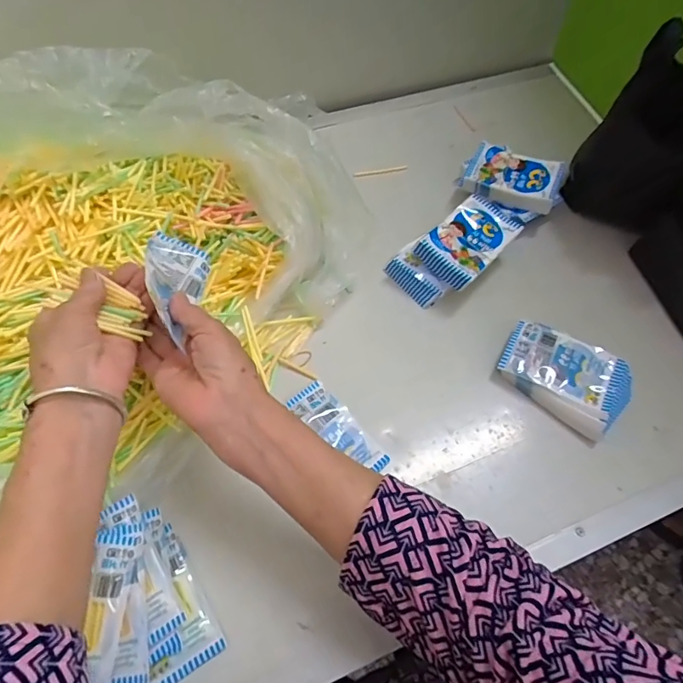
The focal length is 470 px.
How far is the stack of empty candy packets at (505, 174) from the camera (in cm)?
57.6
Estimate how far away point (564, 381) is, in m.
0.454
